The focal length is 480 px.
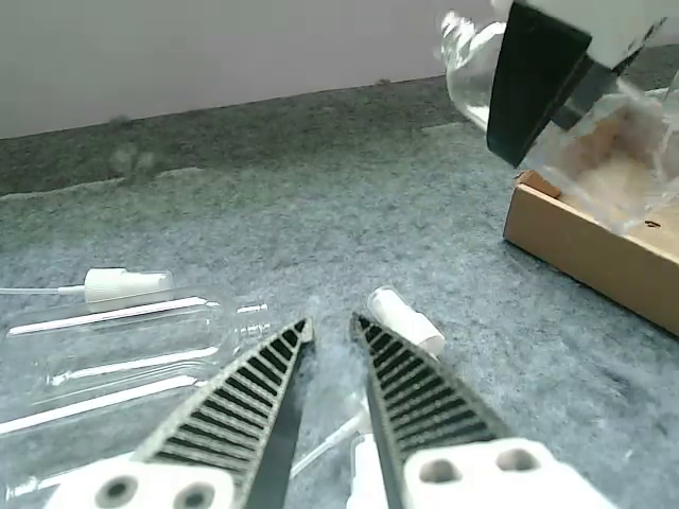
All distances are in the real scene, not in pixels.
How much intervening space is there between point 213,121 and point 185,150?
4.8 centimetres

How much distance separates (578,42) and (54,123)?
41.9 centimetres

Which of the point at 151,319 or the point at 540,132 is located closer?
the point at 540,132

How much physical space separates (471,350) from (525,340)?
2.9 centimetres

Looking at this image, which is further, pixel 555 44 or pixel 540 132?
pixel 540 132

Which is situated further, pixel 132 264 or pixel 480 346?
pixel 132 264

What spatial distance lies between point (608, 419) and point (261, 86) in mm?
369

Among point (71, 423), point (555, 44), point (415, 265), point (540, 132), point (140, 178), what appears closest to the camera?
point (555, 44)

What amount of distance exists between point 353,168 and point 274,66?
5.48 inches

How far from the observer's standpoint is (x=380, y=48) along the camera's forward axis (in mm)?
444

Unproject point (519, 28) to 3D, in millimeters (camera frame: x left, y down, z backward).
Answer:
(-49, -61, -130)

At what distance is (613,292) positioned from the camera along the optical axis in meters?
0.257

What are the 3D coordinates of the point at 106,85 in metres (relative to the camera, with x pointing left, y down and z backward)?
(0.193, -0.139, -0.398)

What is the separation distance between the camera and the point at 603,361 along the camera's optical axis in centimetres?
23.6

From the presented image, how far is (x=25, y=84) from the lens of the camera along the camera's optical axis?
0.380 m

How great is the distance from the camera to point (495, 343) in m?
0.244

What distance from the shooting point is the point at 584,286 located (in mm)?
271

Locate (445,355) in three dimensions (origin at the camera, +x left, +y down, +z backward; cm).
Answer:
(-5.3, 5.1, -23.9)

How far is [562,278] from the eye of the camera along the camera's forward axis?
27.6 cm

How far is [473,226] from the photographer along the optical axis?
31.1 centimetres

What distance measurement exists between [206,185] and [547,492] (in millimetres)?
316

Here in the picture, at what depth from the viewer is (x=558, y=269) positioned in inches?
11.05

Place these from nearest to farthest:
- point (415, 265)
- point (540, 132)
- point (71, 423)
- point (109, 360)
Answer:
point (540, 132), point (71, 423), point (109, 360), point (415, 265)
